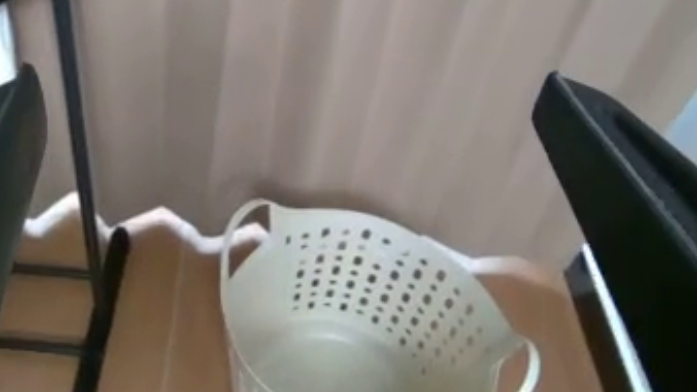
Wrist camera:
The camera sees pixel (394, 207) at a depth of 138.6cm.
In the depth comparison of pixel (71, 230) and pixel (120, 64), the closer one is pixel (120, 64).
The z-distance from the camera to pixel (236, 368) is 96.3cm.
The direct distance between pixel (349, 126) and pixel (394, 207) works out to 26.8cm.
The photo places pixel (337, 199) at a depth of 134.1cm.
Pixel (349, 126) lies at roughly 117.8cm from the camera.
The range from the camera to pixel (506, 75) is 112.4cm.
